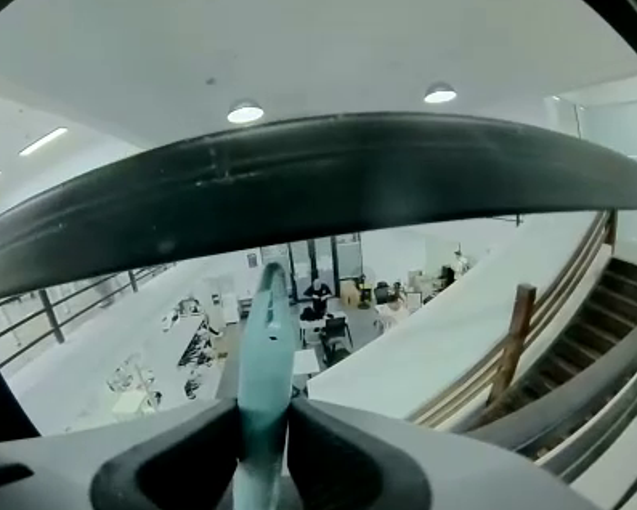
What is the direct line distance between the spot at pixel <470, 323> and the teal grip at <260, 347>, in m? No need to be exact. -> They're about 2.3 metres apart.
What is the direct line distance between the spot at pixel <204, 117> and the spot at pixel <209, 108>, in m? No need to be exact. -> They're about 0.2 metres apart.
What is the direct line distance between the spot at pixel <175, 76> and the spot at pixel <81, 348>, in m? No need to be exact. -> They're about 3.6 metres apart.
